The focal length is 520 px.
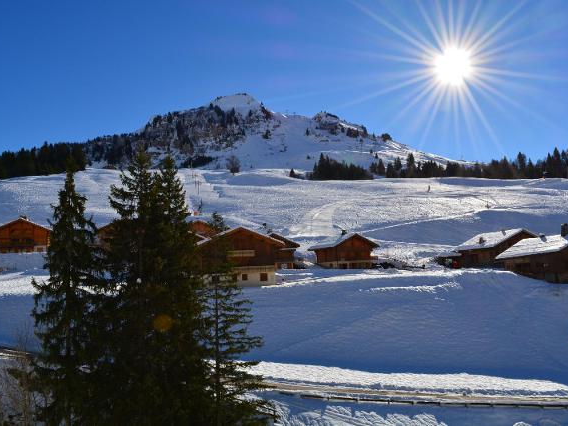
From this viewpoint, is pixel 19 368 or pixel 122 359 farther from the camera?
pixel 19 368

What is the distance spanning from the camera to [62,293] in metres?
18.0

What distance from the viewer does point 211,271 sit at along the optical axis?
18.6 metres

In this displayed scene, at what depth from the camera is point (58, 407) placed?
677 inches

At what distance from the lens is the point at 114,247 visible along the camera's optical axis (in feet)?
57.0

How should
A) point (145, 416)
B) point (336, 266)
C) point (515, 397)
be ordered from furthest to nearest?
point (336, 266), point (515, 397), point (145, 416)

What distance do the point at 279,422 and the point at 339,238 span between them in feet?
151

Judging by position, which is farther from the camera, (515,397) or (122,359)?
(515,397)

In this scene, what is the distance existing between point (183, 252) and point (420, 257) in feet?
197

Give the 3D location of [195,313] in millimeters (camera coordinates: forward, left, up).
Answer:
(17516, 2957, -3361)

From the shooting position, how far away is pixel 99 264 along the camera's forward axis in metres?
17.9

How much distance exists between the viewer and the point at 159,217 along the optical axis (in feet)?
58.0

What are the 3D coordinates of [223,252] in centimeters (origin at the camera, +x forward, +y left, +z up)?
(1902, 220, -145)

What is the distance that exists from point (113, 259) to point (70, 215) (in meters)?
2.20

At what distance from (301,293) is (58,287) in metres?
27.5

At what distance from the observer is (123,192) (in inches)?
671

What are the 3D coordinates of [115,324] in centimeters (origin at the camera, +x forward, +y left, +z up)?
(1726, 553, -367)

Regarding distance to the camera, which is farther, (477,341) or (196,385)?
(477,341)

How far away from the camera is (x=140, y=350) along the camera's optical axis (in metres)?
16.6

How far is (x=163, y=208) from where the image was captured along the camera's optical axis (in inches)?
699

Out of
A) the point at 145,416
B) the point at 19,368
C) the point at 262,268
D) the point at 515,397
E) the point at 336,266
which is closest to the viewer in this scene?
the point at 145,416

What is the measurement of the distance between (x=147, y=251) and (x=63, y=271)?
3295mm

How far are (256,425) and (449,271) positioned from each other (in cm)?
3703
